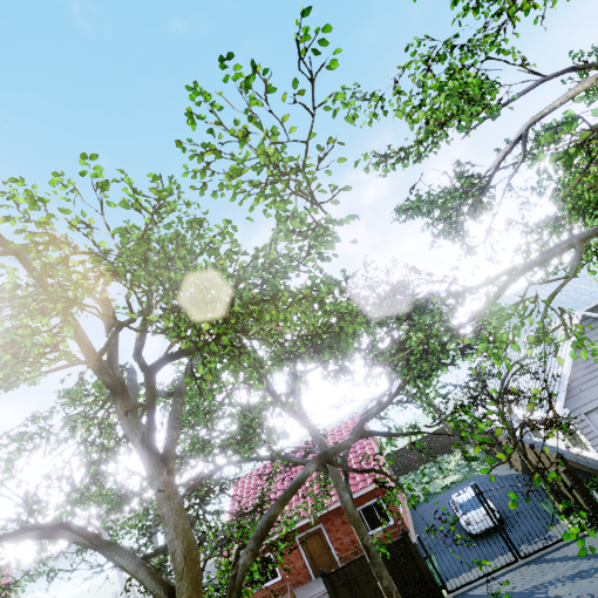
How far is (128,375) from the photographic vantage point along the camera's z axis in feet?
29.1

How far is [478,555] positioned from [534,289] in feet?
69.6

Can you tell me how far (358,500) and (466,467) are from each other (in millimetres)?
12748

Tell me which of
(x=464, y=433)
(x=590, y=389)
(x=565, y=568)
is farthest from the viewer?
(x=590, y=389)

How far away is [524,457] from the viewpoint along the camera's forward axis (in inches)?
678

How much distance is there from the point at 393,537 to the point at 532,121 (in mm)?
20290

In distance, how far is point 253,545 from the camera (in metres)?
6.32

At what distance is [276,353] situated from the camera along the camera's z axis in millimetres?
14373

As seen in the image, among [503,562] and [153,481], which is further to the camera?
[503,562]

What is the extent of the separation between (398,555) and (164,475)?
43.2ft

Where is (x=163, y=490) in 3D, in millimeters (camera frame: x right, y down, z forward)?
(-2270, 3175, 6189)

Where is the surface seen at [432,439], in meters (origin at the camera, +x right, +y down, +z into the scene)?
(12.62, 13.43, 37.07)

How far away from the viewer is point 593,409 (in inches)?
672

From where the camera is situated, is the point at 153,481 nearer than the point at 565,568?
Yes

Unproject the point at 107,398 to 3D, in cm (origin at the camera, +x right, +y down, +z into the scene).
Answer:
(-660, 338, 1260)

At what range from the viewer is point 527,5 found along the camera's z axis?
22.7 feet

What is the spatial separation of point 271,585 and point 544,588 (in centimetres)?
1419

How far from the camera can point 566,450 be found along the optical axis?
19726 millimetres

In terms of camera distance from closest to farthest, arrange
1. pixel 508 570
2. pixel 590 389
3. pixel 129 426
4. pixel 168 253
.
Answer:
pixel 168 253 < pixel 129 426 < pixel 508 570 < pixel 590 389

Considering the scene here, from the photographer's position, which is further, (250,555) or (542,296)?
(542,296)

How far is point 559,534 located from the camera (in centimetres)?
1474

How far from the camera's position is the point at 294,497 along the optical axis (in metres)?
22.7

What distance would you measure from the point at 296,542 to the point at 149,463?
731 inches
